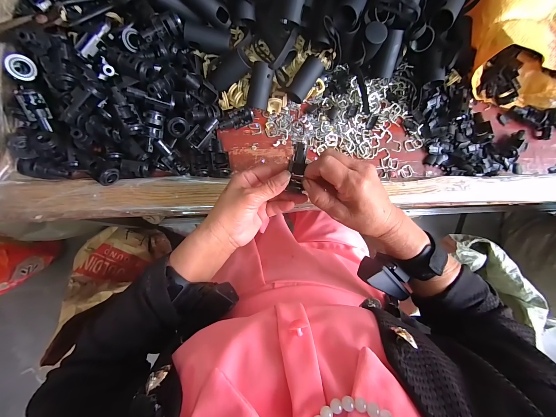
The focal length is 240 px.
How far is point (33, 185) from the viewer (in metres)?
0.32

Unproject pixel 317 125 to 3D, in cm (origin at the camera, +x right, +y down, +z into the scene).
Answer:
(6.3, -13.3, 38.6)

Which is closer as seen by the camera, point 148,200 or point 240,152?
point 148,200

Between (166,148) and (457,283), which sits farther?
(166,148)

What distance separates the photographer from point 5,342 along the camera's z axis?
91.8 centimetres

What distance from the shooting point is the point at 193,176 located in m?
0.34

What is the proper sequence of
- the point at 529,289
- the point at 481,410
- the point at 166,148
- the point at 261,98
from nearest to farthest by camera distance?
the point at 481,410 → the point at 166,148 → the point at 261,98 → the point at 529,289

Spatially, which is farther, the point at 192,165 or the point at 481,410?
the point at 192,165

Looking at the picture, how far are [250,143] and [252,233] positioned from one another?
15.9 centimetres

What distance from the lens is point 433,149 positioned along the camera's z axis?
0.41m

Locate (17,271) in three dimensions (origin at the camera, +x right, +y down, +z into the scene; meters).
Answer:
(-0.778, 0.187, 0.723)

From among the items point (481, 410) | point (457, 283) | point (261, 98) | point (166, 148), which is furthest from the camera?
point (261, 98)

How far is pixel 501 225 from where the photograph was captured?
1.16m

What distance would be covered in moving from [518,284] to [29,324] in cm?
157.8

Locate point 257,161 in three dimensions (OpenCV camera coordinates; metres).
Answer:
(-0.032, -0.073, 0.377)

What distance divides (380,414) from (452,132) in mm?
438

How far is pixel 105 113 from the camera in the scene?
29.4 cm

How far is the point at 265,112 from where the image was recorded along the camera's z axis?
385 millimetres

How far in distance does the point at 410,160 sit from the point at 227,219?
0.33 meters

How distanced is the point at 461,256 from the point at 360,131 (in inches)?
15.95

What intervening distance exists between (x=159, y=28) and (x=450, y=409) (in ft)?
1.53

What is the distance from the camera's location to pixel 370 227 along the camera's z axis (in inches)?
9.72

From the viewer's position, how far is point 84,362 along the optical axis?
224mm
